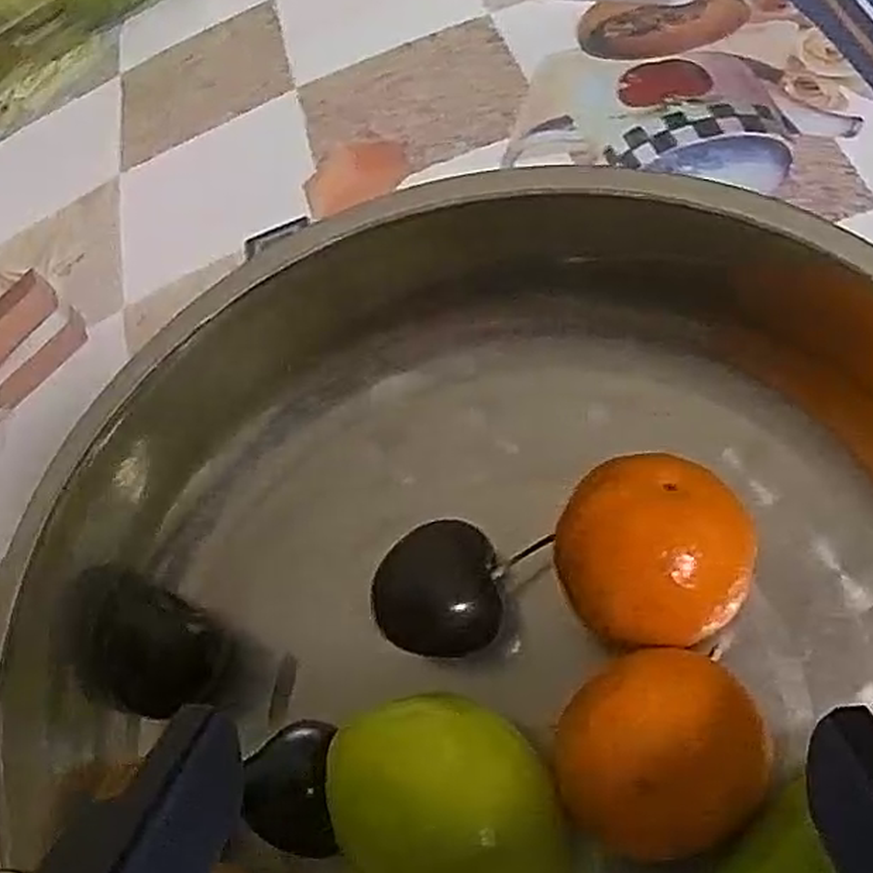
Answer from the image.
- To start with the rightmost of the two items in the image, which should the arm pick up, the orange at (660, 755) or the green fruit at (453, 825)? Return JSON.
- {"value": "the orange"}
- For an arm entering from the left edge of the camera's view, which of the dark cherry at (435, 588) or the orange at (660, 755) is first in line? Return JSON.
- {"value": "the dark cherry"}
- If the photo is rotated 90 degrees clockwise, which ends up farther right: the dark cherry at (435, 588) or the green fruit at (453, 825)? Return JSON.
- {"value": "the dark cherry"}
